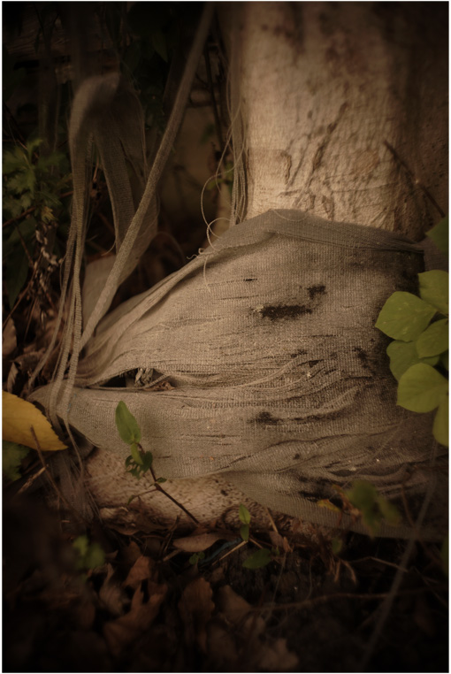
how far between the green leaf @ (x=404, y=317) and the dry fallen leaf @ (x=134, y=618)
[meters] 0.373 m
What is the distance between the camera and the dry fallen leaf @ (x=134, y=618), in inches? 16.5 in
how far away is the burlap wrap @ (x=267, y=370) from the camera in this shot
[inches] 17.4 in
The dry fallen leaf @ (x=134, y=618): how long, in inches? 3.0 in
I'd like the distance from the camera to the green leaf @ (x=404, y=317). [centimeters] 40.5 cm
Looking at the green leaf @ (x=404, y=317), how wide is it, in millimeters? 46 mm
